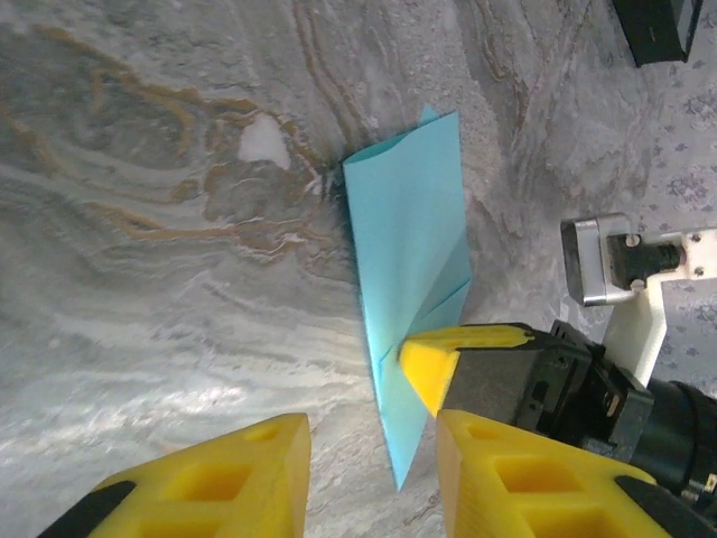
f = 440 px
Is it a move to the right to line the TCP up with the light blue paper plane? Yes
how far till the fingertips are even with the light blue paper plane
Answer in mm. Approximately 142 millimeters
